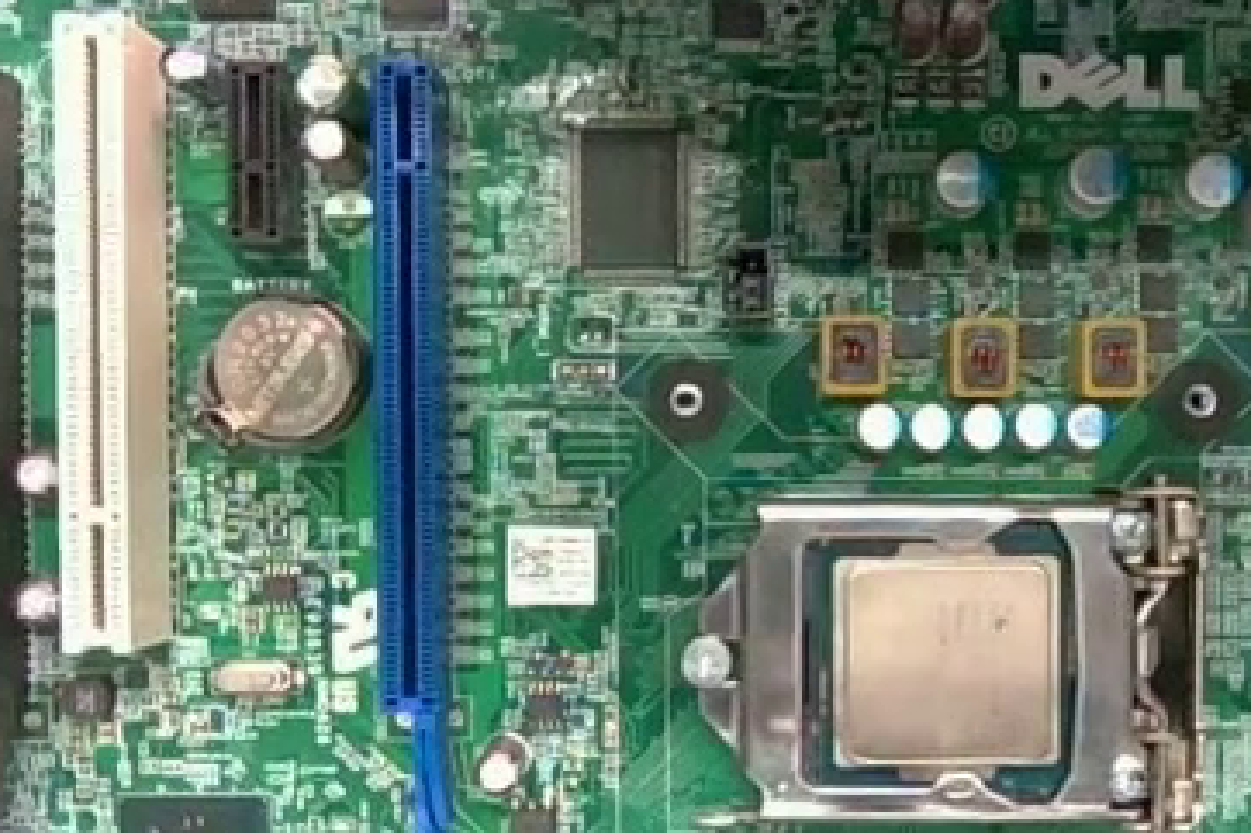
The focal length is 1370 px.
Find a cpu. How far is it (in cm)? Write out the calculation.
Position in the image: (948, 661)
Opposite edges: (834, 658), (1062, 658)
Size in pixels = 1062 - 834 = 228 px
Actual size ≈ 3.3 cm
Depth = focal length · actual size / size in pixels = 1370 · 3.3 / 228 = 19.8 cm
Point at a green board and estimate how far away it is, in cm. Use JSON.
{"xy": [609, 330], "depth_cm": 19.9}
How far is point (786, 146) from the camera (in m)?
0.199
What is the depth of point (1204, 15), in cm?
20.0
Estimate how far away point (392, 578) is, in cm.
18.9
